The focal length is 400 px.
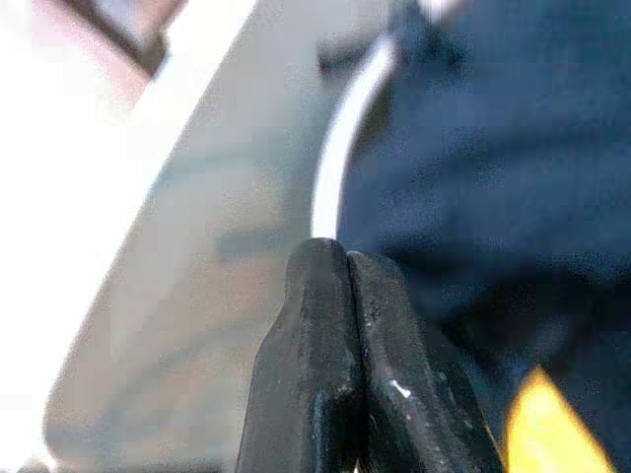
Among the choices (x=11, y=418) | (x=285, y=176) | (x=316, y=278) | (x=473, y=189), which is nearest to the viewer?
(x=316, y=278)

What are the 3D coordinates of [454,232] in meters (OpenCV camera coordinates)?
(0.037, -0.001, 0.106)

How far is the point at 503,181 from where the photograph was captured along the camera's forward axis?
0.341 ft

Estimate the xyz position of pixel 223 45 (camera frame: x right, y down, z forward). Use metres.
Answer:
(-0.044, -0.091, 0.184)

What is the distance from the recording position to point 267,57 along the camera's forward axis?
20.4 cm

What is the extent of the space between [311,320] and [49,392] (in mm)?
139

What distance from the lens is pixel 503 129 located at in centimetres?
10.8

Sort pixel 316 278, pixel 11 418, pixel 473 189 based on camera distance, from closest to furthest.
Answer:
pixel 316 278
pixel 473 189
pixel 11 418

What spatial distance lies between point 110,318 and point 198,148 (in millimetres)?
83

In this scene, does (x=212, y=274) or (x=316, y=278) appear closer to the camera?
(x=316, y=278)

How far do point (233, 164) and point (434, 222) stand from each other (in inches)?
4.86

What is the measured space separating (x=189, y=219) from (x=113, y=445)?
10.6 centimetres

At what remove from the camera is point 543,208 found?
0.323 ft

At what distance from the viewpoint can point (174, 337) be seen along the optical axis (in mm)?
191

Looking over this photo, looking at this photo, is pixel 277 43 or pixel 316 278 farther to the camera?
pixel 277 43

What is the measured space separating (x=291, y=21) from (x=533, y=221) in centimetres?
17.5

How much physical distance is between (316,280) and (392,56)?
18.0 centimetres

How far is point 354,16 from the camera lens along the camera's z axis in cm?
25.0

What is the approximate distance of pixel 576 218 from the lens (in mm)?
96

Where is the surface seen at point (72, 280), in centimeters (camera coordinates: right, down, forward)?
(-9.8, 1.7, 15.6)

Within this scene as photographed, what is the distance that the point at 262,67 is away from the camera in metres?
0.203

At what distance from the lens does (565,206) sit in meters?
0.097

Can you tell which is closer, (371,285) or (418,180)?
(371,285)
